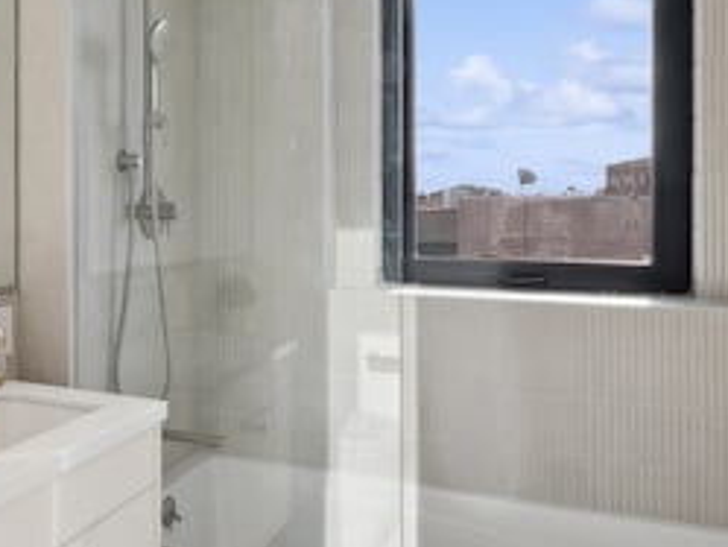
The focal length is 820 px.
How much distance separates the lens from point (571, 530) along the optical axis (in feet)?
8.39

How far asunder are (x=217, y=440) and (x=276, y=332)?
31cm

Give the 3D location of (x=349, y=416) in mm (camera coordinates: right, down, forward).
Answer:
(-50, 330, 1965)

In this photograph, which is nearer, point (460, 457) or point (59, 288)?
point (59, 288)

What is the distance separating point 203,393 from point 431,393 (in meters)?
0.86

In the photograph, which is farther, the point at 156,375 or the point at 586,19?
the point at 586,19

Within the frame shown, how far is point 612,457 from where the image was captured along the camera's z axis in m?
2.60

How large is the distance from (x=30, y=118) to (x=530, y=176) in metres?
1.57

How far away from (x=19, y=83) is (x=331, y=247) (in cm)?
91

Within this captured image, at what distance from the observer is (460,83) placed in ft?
9.11

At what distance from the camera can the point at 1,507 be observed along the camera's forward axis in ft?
3.83

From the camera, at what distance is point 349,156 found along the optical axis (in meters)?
1.89

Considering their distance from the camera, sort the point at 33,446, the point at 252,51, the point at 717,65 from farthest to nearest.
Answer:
the point at 717,65
the point at 252,51
the point at 33,446

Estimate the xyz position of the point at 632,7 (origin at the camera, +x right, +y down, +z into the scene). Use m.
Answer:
(0.75, -0.79, 2.71)

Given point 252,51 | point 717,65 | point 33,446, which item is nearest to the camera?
point 33,446

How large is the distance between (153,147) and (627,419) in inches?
60.2

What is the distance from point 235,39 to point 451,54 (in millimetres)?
996

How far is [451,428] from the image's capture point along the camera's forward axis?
2668 mm

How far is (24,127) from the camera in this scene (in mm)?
1982

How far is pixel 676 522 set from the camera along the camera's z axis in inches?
101

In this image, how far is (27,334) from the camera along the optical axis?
6.59 ft

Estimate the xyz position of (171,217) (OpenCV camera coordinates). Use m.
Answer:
(-0.49, -0.14, 2.04)

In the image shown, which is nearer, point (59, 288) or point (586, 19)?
point (59, 288)
